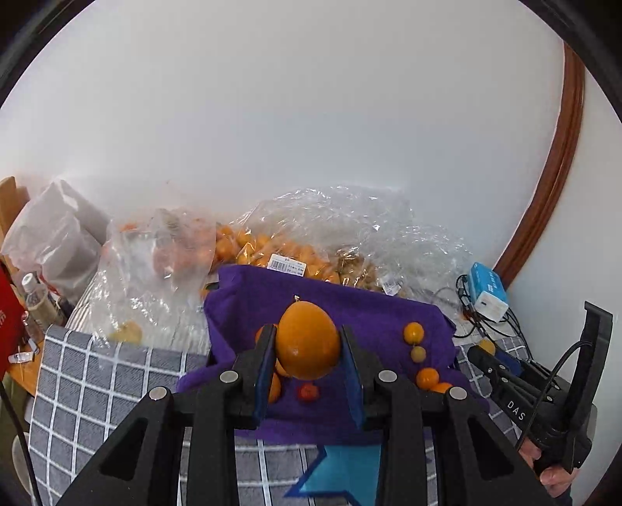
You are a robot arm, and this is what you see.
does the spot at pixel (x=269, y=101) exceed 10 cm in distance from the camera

Yes

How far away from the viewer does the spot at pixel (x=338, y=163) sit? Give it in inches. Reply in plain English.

The spot at pixel (x=338, y=163) is at a depth of 14.9 in.

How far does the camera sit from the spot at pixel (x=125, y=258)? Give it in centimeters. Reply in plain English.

From where the picture was taken, the spot at pixel (x=125, y=258) is about 24.7 cm away.

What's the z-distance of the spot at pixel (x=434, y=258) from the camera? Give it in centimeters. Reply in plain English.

The distance from the camera to the spot at pixel (x=434, y=258) is 42.3 cm.

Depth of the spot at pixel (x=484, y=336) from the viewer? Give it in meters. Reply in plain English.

Along the camera's viewing axis, the spot at pixel (x=484, y=336) is 0.379 m out.

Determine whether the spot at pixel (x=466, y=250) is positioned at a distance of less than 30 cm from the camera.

No

